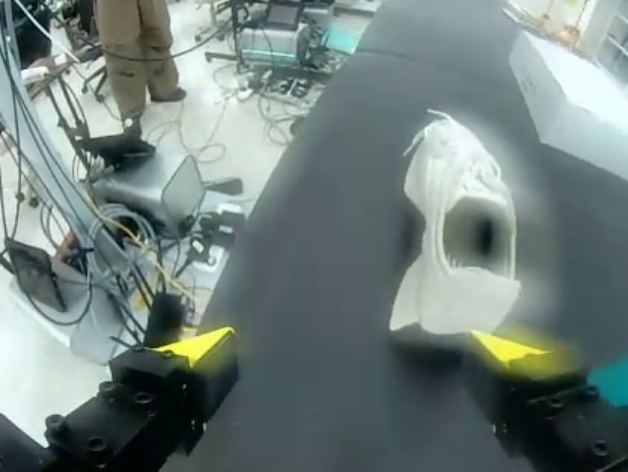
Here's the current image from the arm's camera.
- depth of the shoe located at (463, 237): 23.3cm
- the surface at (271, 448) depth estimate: 21.8cm
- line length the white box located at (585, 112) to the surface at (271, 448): 62.2cm
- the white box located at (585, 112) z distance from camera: 35.0cm
